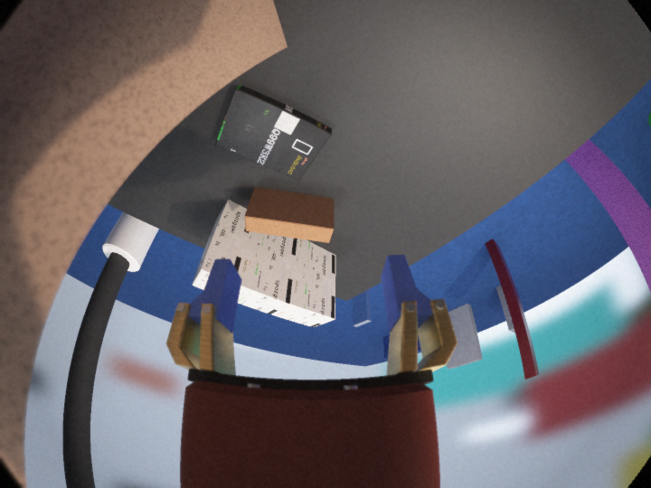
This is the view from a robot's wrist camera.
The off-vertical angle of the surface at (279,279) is 0 deg.
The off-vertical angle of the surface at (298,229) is 90 deg.
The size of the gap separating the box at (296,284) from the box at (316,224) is 0.6 inches.
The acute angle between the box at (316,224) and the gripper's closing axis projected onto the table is 12 deg.
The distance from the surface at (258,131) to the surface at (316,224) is 4.0 inches.
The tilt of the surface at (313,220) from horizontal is 89 deg.
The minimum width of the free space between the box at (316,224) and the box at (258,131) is 1.0 inches.
